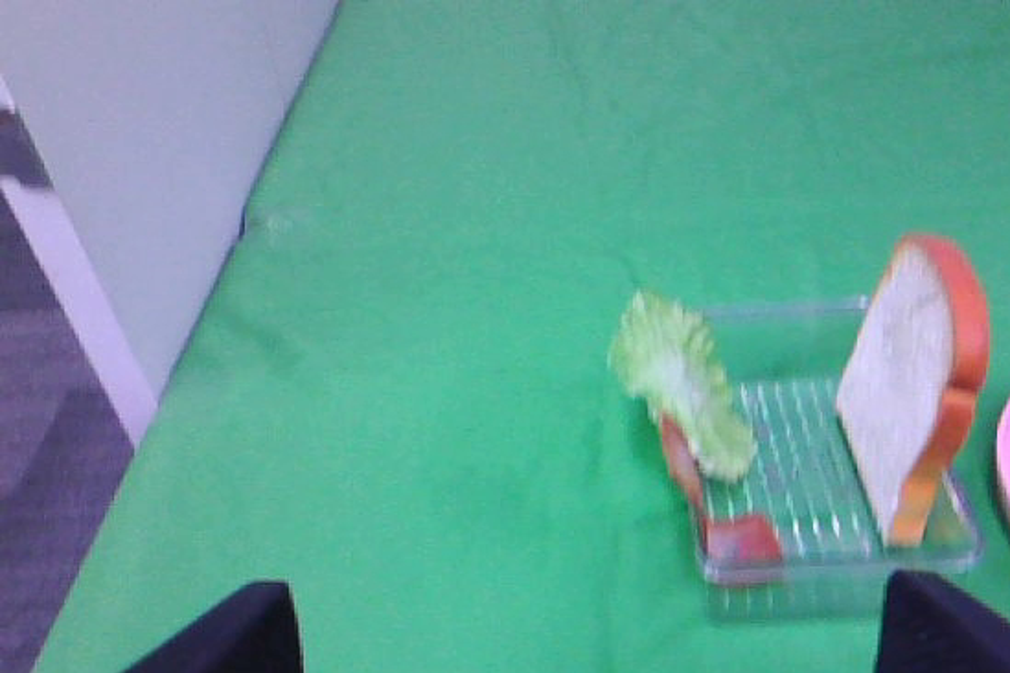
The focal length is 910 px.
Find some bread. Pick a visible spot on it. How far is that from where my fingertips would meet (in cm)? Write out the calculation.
Where the fingertips would meet: pixel (584, 639), depth ≈ 12.1 cm
Bread: pixel (913, 376), depth ≈ 45.0 cm
Ahead = object depth - fingertip depth = 45.0 - 12.1 = 32.9 cm
Right of the fingertips ≈ 16.2 cm
Down from the fingertips ≈ -4.4 cm
Straight-line distance = sqrt(ahead^2 + right^2 + down^2) = sqrt(32.9^2 + 16.2^2 + (-4.4)^2) = 36.9 cm
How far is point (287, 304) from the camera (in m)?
0.661
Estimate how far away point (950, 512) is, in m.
0.449
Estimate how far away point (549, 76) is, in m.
0.909
